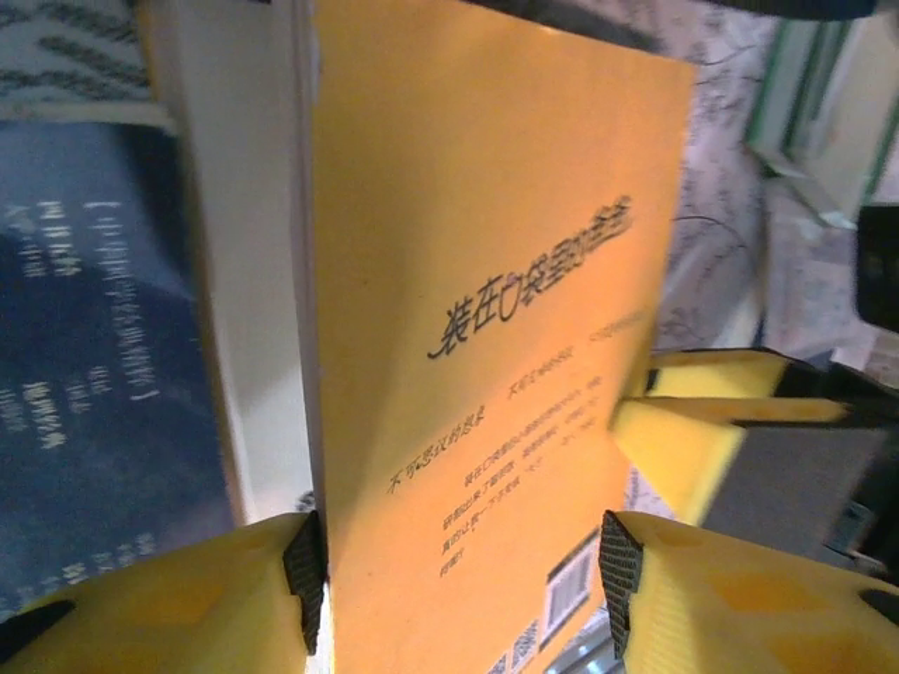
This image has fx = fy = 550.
Reaching the dark blue book at (84, 351) means the fingers travel 6 cm left, 3 cm up and 1 cm forward.
